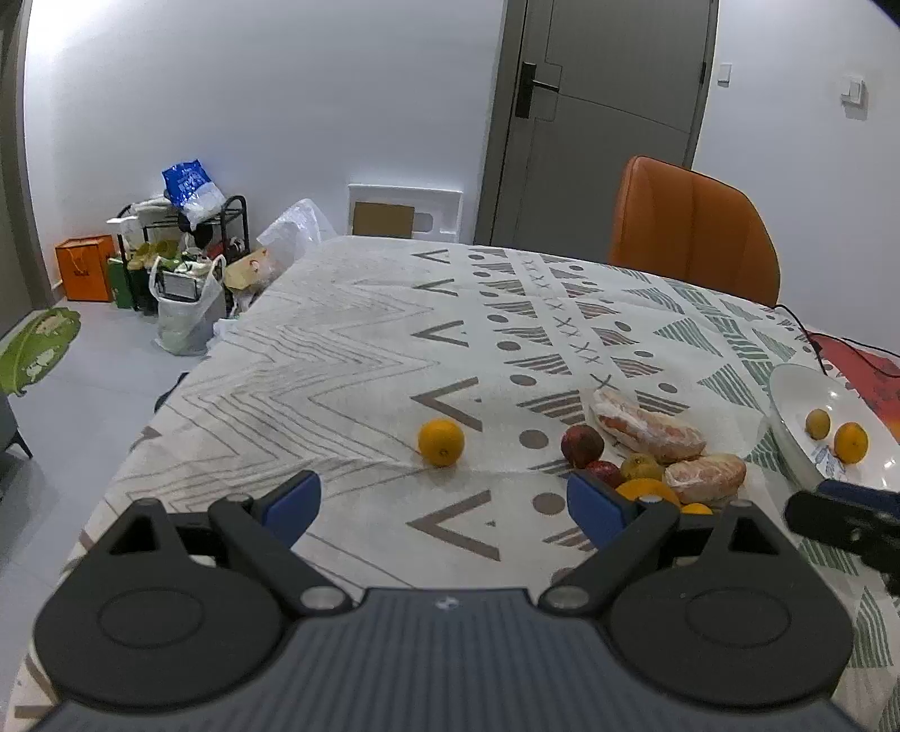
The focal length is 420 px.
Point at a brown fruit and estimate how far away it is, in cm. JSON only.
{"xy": [583, 446], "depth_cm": 22.0}
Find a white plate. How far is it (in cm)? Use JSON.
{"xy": [798, 389], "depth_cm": 28.8}
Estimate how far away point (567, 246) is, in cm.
167.9
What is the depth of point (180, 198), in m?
1.313
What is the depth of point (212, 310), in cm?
141.4
